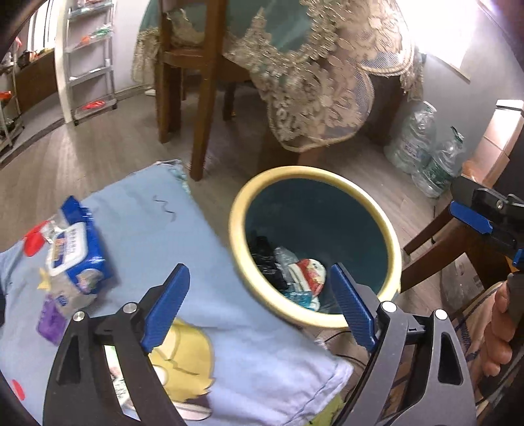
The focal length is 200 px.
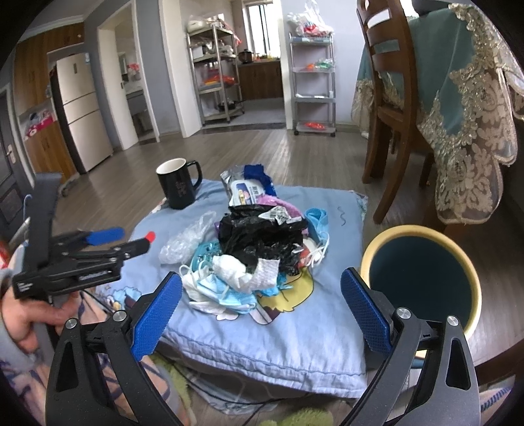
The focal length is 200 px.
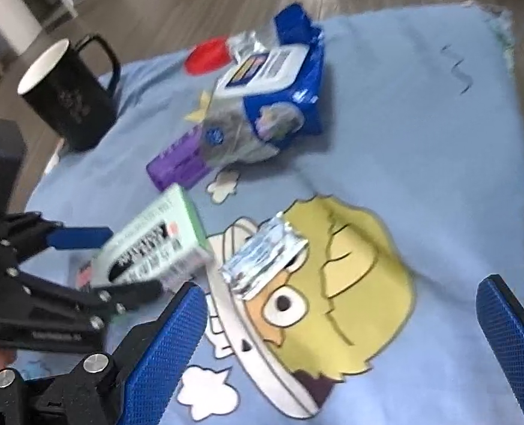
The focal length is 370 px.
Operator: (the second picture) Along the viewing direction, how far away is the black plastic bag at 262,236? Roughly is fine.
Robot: 29 centimetres.
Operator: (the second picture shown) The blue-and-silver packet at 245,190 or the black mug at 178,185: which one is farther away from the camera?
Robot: The black mug.
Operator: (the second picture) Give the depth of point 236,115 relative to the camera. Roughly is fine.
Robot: 248 centimetres.
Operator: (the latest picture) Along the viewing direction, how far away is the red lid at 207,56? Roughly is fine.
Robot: 38 centimetres.
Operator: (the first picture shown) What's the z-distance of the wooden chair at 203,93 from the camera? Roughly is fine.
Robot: 44 centimetres.
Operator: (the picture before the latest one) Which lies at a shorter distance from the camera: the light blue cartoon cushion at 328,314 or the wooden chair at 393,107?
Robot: The light blue cartoon cushion.
